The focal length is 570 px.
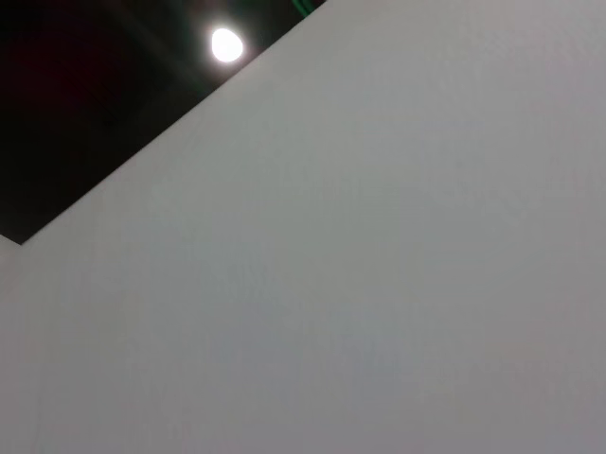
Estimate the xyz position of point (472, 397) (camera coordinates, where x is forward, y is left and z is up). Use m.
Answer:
(0.552, -0.156, -0.162)

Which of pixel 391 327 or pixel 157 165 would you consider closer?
pixel 391 327

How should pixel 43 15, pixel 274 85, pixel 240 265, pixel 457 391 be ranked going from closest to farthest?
pixel 457 391, pixel 240 265, pixel 274 85, pixel 43 15

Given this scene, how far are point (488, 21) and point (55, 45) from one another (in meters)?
3.33

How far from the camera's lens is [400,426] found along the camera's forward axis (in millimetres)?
575

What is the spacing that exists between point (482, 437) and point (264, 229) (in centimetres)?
44.4

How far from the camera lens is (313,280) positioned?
2.401 ft

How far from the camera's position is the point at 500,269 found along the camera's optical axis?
59.5 cm

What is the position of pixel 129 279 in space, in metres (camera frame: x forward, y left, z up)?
(1.024, 0.320, -0.091)

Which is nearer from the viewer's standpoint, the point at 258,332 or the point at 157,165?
the point at 258,332

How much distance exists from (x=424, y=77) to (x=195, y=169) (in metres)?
0.51

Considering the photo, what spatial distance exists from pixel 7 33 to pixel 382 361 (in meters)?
3.62

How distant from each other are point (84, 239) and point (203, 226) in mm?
417

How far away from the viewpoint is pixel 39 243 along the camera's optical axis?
1.43 meters

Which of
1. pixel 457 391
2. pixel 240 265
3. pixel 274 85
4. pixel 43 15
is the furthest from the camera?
pixel 43 15

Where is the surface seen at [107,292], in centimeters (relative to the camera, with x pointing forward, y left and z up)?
(103.8, 36.4, -11.6)

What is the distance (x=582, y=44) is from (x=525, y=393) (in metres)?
0.43

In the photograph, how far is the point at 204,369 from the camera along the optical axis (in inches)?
29.88

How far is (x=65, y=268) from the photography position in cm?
121.2

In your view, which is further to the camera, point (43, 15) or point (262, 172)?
point (43, 15)

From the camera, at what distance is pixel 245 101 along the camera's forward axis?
1.20 m

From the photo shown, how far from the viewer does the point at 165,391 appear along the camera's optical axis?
2.544 ft

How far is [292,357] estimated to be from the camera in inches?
26.91
